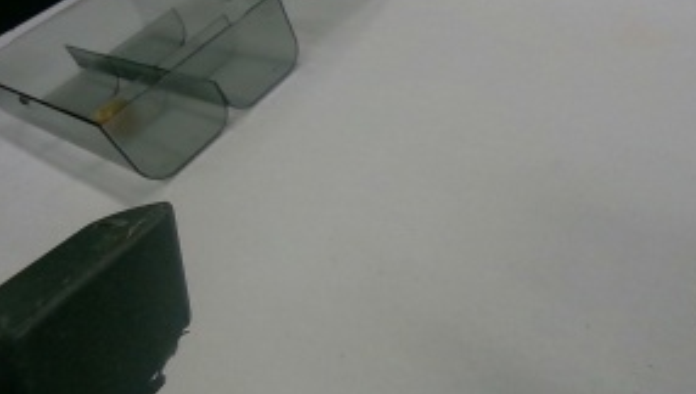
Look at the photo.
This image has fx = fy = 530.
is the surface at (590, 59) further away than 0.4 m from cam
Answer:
no
